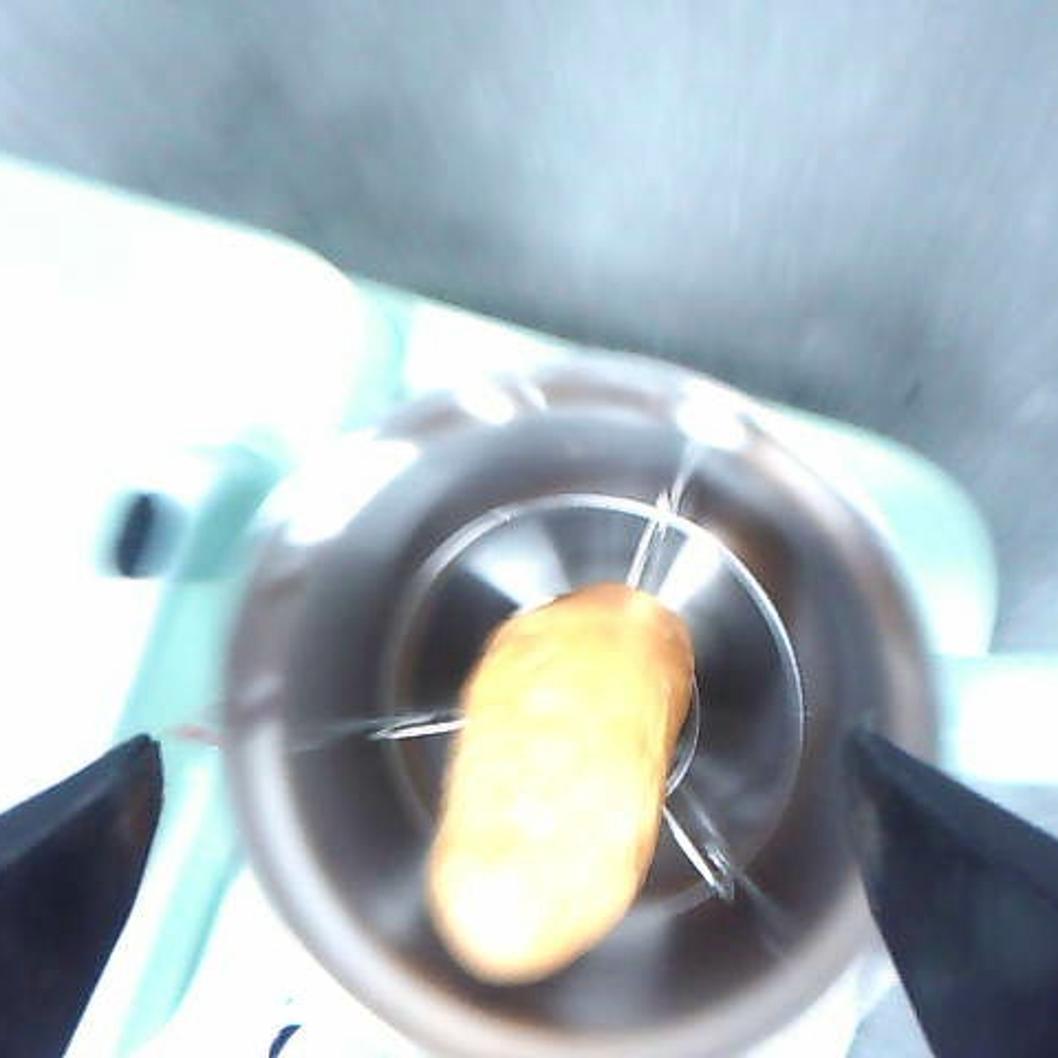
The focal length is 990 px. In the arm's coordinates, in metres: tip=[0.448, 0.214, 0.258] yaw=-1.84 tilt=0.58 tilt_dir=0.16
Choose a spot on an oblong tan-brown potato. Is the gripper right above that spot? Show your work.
Oblong tan-brown potato: pixel (578, 693)
Where the gripper would land: (601, 735)
Offset right in the picture ≈ -0.005 m
Offset up in the picture ≈ 0.008 m
Picture right, in the arm's axes = (cos(yaw), sin(yaw)) = (cos(-1.84), sin(-1.84)) = (-0.266, -0.964)
Picture up, in the arm's axes = (-sin(yaw), cos(yaw)) = (0.964, -0.266)
Move = offset right × picture right + offset up × picture up = -0.005 × (-0.266, -0.964) + 0.008 × (0.964, -0.266) = (0.009, 0.003) m
Goal = tip + move = (0.448, 0.214) + (0.009, 0.003) = (0.457, 0.217) m
Distance to move = √(0.009² + 0.003²) = 0.009 m
Lined up (within 0.02 m)? 0.009 < 0.02, so yes
